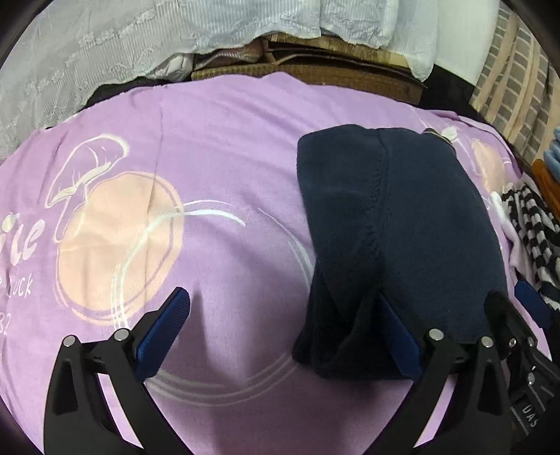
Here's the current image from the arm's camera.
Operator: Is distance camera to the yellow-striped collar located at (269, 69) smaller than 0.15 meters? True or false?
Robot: Not found
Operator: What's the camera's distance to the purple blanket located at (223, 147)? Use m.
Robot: 0.212 meters
